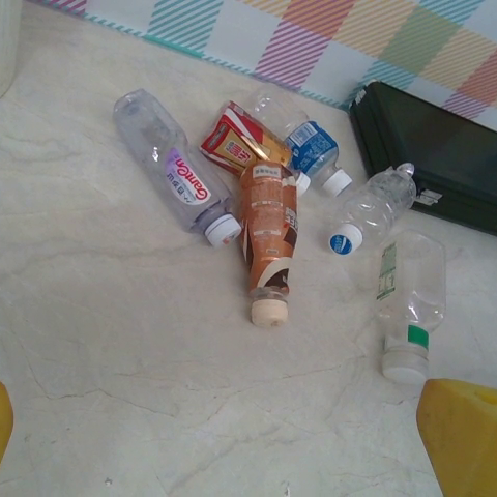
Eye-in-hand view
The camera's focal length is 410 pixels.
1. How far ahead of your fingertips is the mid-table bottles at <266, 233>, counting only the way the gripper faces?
About 11.0 inches
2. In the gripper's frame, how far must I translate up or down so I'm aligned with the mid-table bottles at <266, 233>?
Down: 3.2 inches
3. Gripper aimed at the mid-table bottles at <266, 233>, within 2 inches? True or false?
False
